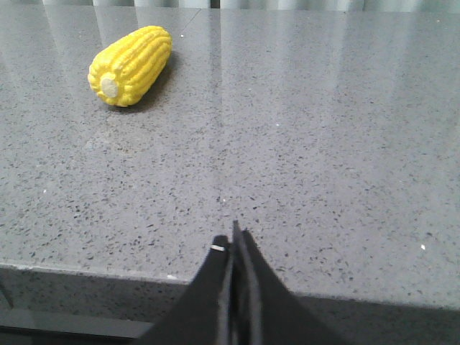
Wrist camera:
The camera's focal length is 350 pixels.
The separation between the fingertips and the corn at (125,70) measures 232 millimetres.
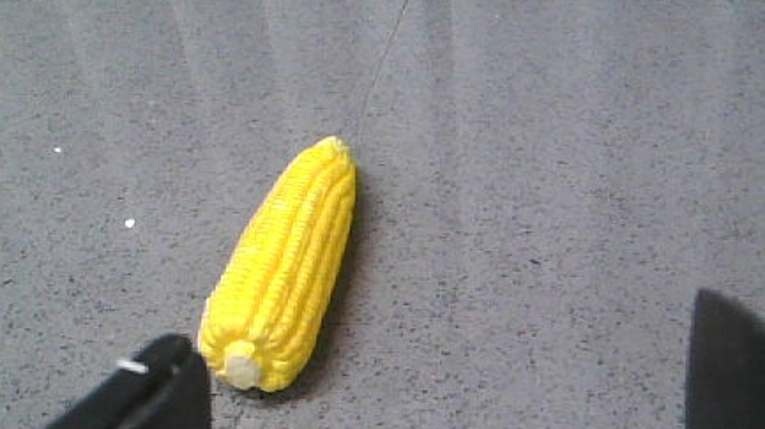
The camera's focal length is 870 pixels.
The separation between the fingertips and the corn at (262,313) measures 257 millimetres.
